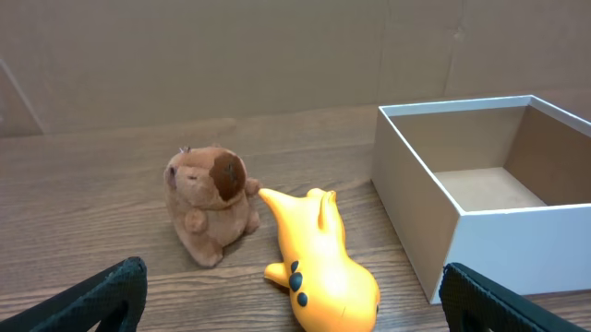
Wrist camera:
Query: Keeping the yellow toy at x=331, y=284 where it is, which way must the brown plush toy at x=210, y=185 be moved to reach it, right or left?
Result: right
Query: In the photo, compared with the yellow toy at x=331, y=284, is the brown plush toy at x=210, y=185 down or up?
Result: up
